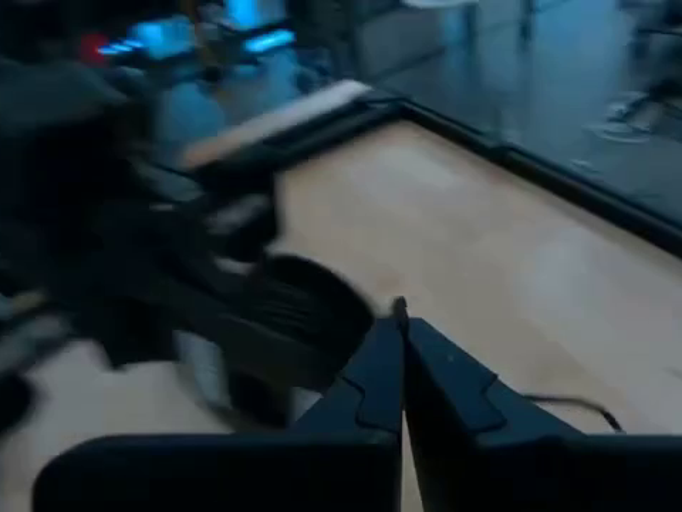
between pixel (614,225) and pixel (566,64) which is further from camera
Format: JSON
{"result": "pixel (566,64)"}
What depth would a depth sensor at the camera report for pixel (456,40)? Answer in meters. A rough figure will do. Format: JSON
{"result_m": 3.23}
what's the real distance pixel (142,425) to pixel (539,299)
Answer in meters. A rough figure will do. Format: JSON
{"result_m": 0.31}
